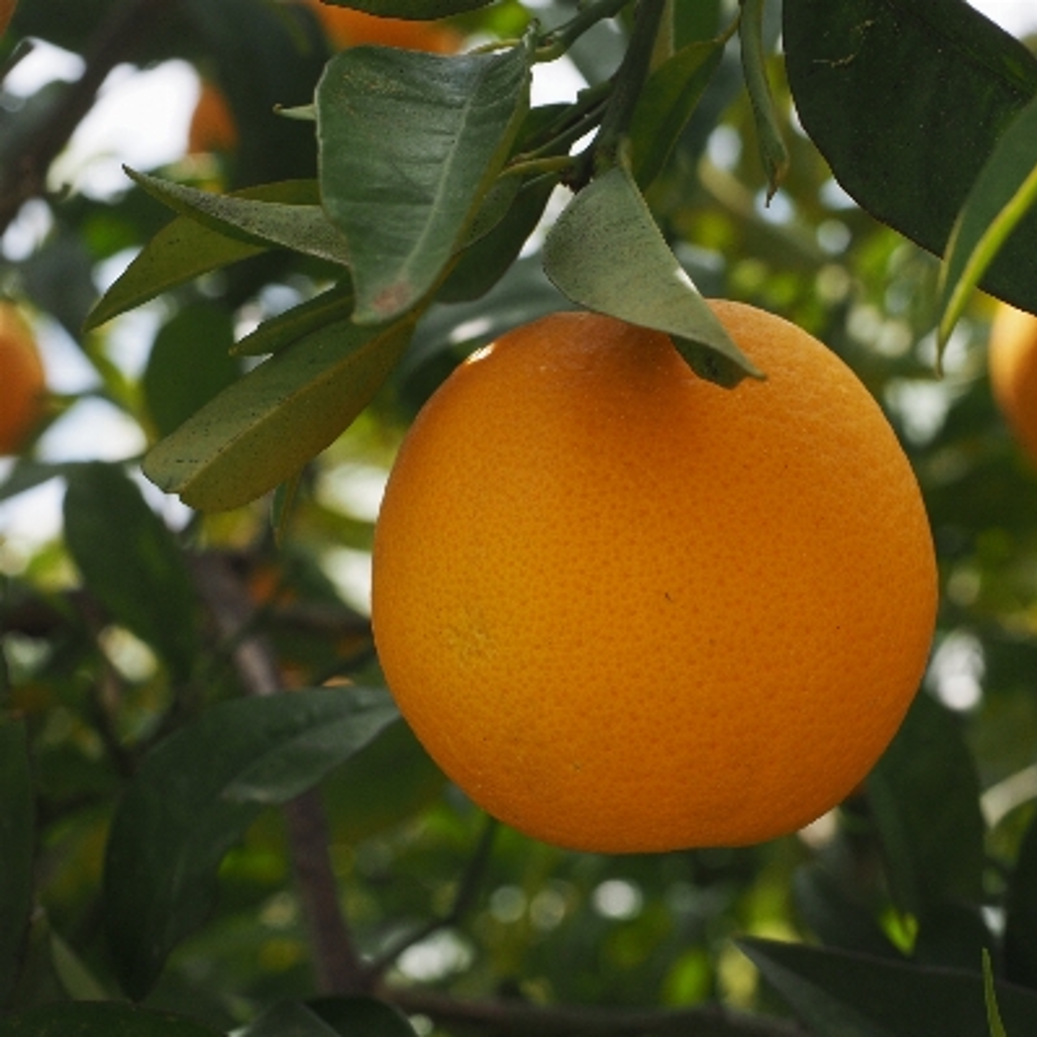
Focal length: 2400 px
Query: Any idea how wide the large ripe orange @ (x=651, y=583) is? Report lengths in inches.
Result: 3 in.
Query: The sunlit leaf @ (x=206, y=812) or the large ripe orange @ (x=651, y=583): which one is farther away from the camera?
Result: The sunlit leaf.
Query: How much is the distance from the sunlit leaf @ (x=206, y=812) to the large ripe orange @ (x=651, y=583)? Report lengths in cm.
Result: 12 cm.
